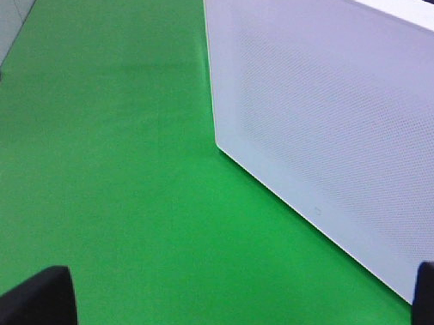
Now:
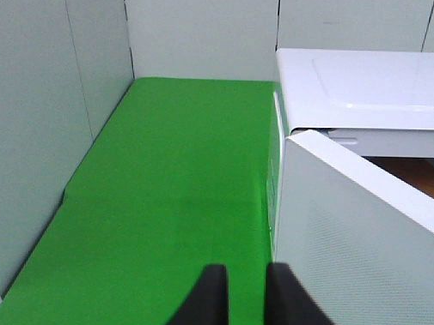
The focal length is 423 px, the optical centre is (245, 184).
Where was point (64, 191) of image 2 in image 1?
[0, 70]
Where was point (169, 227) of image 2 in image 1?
[113, 91]
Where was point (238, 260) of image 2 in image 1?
[185, 112]
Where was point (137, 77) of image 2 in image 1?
out of view
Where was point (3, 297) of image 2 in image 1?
out of view
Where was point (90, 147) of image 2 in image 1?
[19, 26]
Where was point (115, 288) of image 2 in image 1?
[66, 147]
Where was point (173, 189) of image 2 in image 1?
[112, 57]
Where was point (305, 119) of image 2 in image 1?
out of view
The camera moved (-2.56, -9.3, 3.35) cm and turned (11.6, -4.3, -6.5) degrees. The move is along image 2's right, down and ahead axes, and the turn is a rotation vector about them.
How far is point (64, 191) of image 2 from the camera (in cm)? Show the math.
Same point in image 1: (0, 70)
Lens distortion: small
With the camera's turn undone = (0, 70) rotated by (-11.6, 4.3, 6.5) degrees = (57, 138)
Disparity in y = 138 − 191 = -53 px
Pixels from centre = 138 − 184 = -46 px
Depth = (focal length × move down − pixels from centre × move ahead) ÷ disparity = (423 × (-9.3) − (-46) × 3.35) ÷ (-53) = (-3933.9 − (-154.1)) ÷ (-53) = -3779.8 ÷ (-53) = 71.3 cm
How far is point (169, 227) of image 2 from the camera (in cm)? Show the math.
Same point in image 1: (113, 91)
Lens distortion: small
With the camera's turn undone = (113, 91) rotated by (-11.6, 4.3, 6.5) degrees = (156, 167)
Disparity in y = 167 − 227 = -60 px
Pixels from centre = 167 − 184 = -17 px
Depth = (focal length × move down − pixels from centre × move ahead) ÷ disparity = (423 × (-9.3) − (-17) × 3.35) ÷ (-60) = (-3933.9 − (-56.95)) ÷ (-60) = -3876.95 ÷ (-60) = 64.6 cm
